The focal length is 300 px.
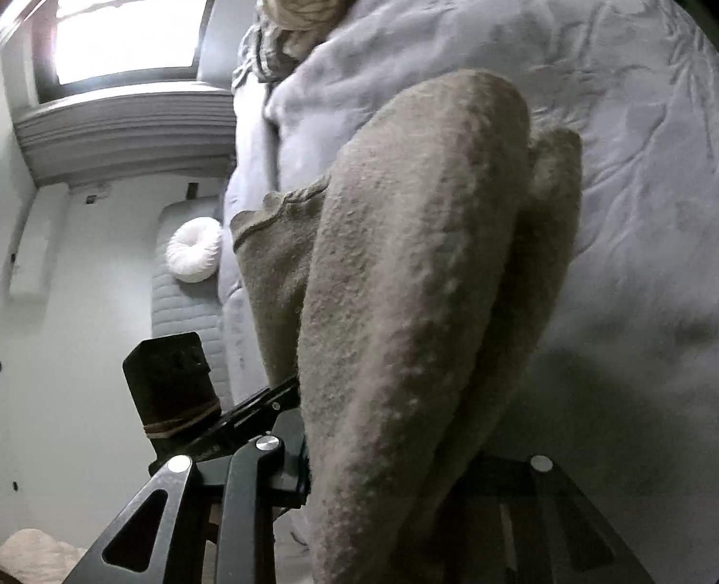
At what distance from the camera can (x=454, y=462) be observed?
65 millimetres

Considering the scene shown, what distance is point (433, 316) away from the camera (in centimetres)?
6.2

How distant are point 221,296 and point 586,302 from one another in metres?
1.46

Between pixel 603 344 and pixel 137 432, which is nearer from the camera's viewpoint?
pixel 603 344

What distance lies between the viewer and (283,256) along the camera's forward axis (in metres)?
0.18

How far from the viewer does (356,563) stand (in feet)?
0.18

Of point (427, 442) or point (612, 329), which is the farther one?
point (612, 329)

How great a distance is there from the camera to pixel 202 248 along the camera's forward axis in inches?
55.37

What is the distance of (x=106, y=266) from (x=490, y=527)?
2338mm

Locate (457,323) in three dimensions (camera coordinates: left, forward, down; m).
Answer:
(-0.021, 0.062, 0.007)

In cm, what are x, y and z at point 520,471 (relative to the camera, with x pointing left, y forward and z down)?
(-5.1, 7.1, 5.5)

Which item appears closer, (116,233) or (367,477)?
(367,477)

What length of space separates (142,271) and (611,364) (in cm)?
222.7

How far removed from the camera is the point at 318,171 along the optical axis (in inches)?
13.77

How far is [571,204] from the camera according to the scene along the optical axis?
68 millimetres

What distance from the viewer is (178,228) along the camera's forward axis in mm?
1554

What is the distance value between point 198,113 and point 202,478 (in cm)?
212.9

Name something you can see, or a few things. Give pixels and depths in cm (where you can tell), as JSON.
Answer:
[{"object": "window", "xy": [123, 31]}, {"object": "bedspread", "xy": [655, 200]}, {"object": "white round cushion", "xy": [194, 255], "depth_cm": 139.4}]
